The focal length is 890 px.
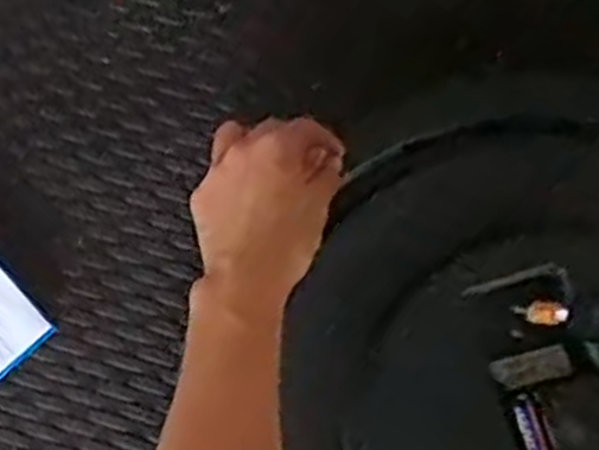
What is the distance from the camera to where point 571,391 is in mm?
603

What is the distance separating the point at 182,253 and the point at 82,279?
0.230 feet

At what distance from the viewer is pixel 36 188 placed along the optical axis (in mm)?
602

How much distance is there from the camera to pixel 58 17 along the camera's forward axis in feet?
2.048

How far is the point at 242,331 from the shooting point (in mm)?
473

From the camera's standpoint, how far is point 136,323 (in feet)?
1.956

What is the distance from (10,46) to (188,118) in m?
0.136

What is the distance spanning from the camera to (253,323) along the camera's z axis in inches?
18.85

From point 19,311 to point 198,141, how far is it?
172 mm

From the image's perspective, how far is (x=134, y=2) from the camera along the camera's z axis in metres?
0.636

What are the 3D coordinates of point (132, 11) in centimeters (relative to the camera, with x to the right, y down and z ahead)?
(-11.8, -15.1, 63.5)

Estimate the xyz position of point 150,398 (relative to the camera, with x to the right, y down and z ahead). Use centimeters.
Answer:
(-9.8, 11.5, 58.5)

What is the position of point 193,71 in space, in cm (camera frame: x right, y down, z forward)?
(-7.5, -10.7, 63.7)

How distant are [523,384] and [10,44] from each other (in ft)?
1.324

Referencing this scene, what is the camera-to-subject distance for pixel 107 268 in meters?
0.600

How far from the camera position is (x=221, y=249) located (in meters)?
0.515
